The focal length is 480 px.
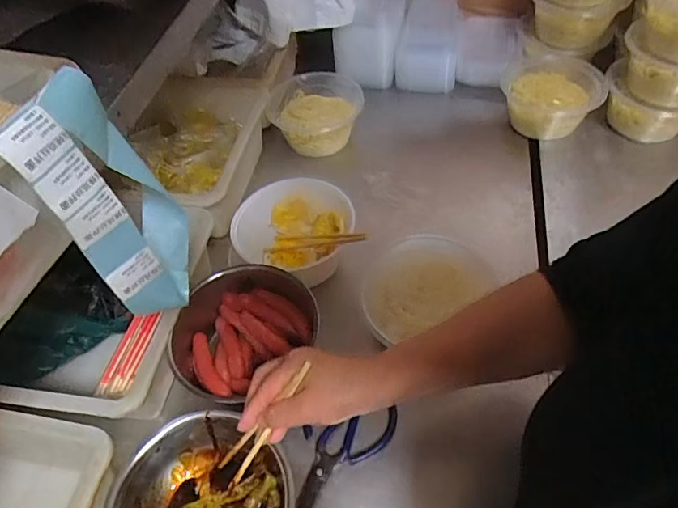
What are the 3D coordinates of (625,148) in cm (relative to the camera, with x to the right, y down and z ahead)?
(48.0, -17.7, 80.5)

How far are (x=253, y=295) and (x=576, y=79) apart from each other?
0.68 metres

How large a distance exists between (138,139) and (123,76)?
1.055 ft

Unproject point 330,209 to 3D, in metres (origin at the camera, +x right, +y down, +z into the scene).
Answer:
(-0.013, -0.065, 0.707)

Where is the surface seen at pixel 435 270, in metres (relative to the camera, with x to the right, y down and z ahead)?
(0.124, 0.021, 0.619)

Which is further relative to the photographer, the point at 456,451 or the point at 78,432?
the point at 456,451

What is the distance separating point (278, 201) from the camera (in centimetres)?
69.9

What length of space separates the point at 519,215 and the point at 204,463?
56.2 centimetres

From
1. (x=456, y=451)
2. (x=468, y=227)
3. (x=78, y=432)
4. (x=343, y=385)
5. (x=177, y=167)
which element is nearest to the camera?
(x=343, y=385)

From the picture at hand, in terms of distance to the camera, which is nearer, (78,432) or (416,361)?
(416,361)

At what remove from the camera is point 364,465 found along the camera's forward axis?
535 mm

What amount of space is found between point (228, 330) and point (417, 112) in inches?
22.86

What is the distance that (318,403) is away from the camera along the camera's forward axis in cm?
39.8

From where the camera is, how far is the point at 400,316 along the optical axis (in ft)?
1.98

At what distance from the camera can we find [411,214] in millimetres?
772

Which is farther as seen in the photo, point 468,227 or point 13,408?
point 468,227

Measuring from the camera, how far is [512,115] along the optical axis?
83.2 cm

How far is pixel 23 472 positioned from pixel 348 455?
0.38 meters

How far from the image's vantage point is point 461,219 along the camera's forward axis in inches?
29.76

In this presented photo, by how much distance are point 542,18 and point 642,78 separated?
243 mm

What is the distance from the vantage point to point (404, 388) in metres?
0.41

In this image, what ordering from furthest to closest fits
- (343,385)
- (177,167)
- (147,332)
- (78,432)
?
(177,167) > (147,332) > (78,432) > (343,385)

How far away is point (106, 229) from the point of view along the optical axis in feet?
1.12
